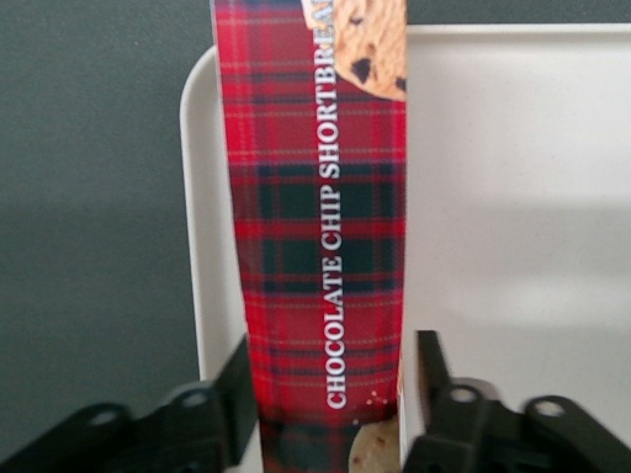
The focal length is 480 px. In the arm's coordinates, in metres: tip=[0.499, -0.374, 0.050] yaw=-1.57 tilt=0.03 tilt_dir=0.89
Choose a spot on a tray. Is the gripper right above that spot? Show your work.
Tray: at (586, 233)
Going straight down, the gripper lands at: (336, 346)
Offset right in the image ≈ 0.101 m
Offset up in the image ≈ 0.029 m
Image right, in the arm's axes = (cos(yaw), sin(yaw)) = (cos(-1.57), sin(-1.57)) = (0.001, -1.000)
Image up, in the arm's axes = (-sin(yaw), cos(yaw)) = (1.000, 0.001)
Move = offset right * image right + offset up * image up = 0.101 * (0.001, -1.000) + 0.029 * (1.000, 0.001) = (0.029, -0.101) m
New position = tip + move = (0.499, -0.374) + (0.029, -0.101) = (0.528, -0.475) m
Length of the move = sqrt(0.029^2 + (-0.101)^2) = 0.105 m
Lined up (within 0.02 m)? 0.105 >= 0.02, so no
